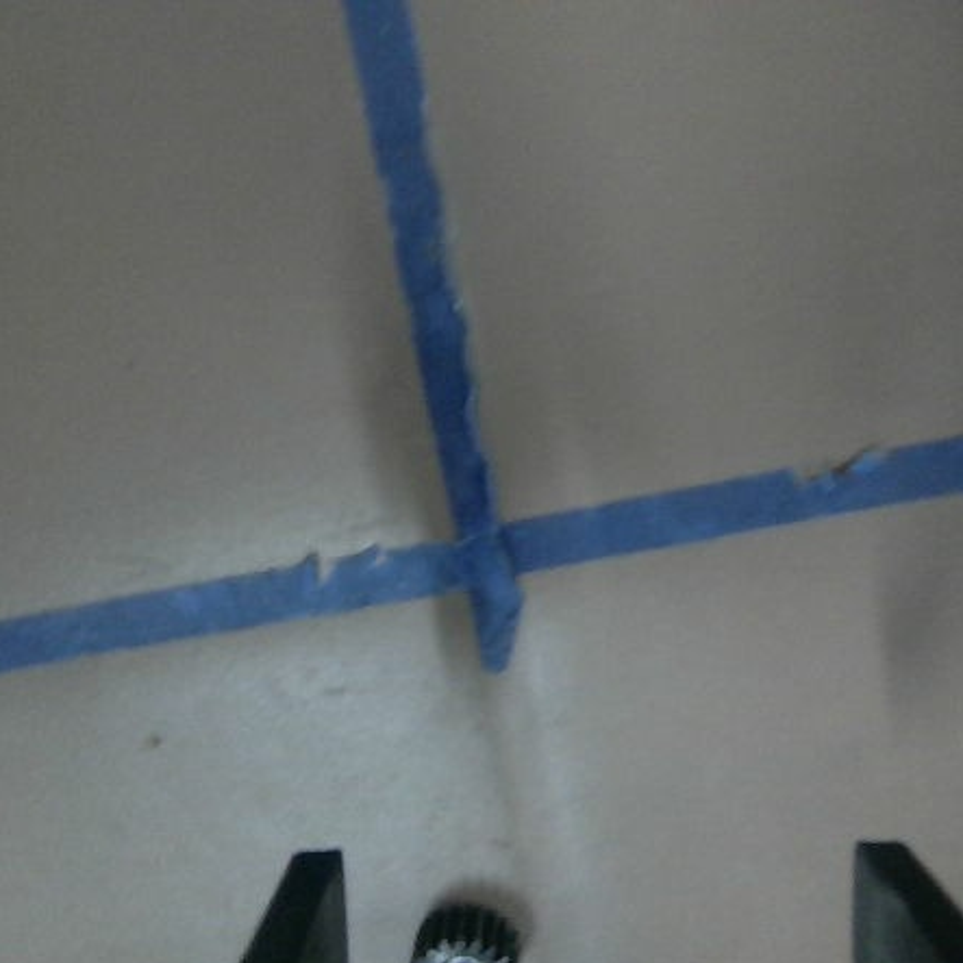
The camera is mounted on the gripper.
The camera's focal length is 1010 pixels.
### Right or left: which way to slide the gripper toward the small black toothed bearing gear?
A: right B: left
B

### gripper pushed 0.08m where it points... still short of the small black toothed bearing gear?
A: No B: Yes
A

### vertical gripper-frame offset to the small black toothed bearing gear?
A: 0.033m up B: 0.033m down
B

